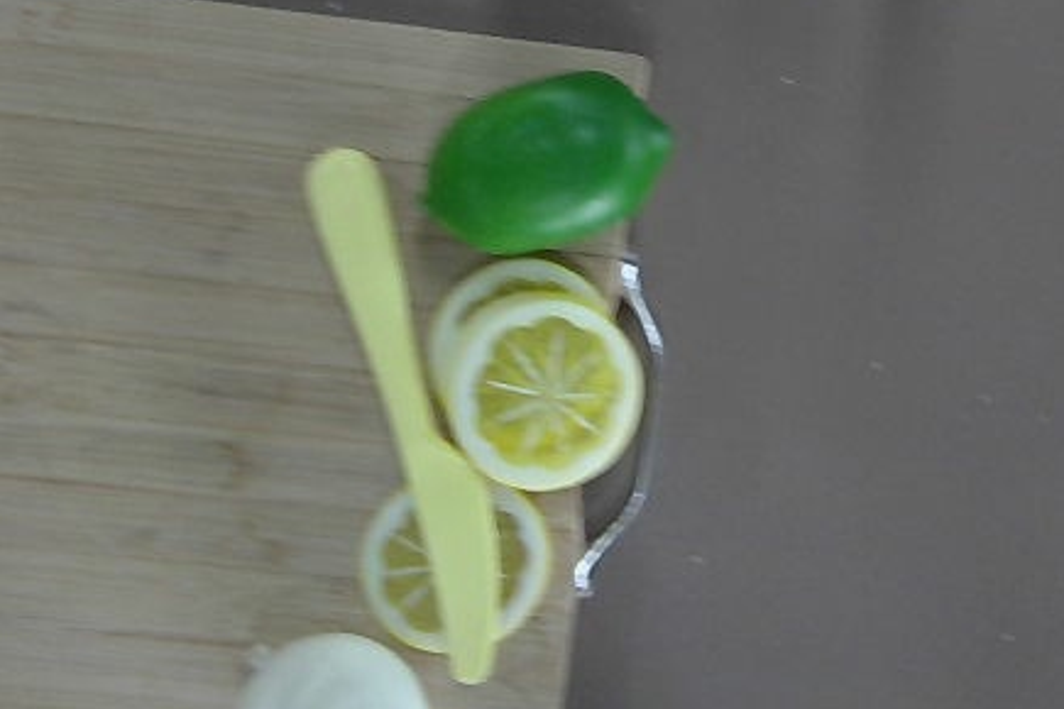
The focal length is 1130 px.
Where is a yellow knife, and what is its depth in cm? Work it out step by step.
Position in the image: (348, 201)
Endpoints: (339, 150), (493, 658)
Span in the image = sqrt((493 - 339)^2 + (658 - 150)^2) = 531 px
Physical span ≈ 16.7 cm
Depth = focal length * physical span / span in the image = 1130 * 16.7 / 531 = 35.5 cm
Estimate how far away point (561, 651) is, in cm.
36.6
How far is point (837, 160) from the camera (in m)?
0.376
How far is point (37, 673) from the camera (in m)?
0.355
